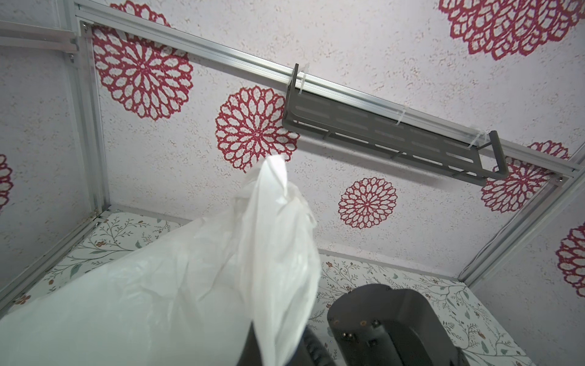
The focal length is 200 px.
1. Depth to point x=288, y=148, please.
about 52.8 cm
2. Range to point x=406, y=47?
about 42.4 cm
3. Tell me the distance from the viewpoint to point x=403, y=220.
about 63.2 cm
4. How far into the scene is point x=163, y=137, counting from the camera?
about 50.9 cm
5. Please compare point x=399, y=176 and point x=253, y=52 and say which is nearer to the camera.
point x=253, y=52
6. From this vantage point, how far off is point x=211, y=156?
about 53.3 cm
